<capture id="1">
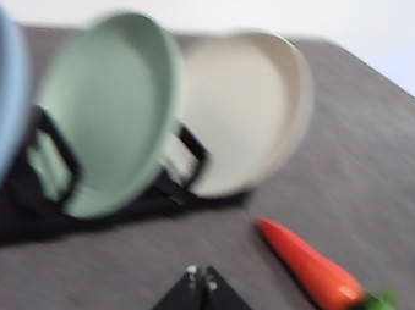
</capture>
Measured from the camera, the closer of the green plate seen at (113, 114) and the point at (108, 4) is the green plate seen at (113, 114).
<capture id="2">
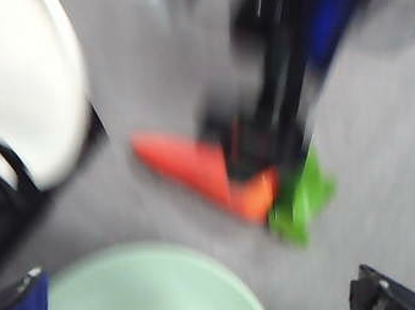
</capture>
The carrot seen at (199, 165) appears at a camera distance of 43.9 centimetres.
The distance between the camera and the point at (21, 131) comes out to 46.4 centimetres.
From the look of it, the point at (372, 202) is 43.0 centimetres from the camera.
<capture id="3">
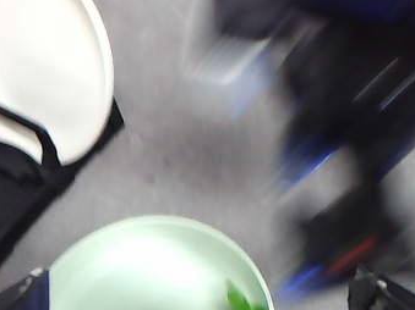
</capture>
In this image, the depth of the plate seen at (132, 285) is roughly 46.2 centimetres.
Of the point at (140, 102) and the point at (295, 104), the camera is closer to the point at (295, 104).
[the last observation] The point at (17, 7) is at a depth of 51.5 centimetres.
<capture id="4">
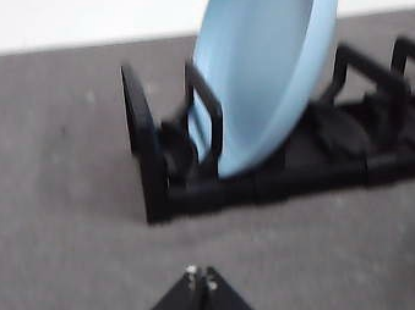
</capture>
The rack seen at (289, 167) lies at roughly 38.8 centimetres from the camera.
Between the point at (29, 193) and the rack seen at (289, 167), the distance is 19.1 centimetres.
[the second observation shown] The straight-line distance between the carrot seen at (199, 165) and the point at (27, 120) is 14.7 centimetres.
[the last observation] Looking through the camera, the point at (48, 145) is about 47.4 centimetres away.
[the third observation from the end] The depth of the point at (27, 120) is 45.8 centimetres.
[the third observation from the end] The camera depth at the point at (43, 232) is 46.6 centimetres.
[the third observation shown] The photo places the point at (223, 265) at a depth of 45.7 centimetres.
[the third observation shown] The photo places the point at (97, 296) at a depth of 46.1 centimetres.
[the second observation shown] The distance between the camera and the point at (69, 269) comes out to 44.3 centimetres.
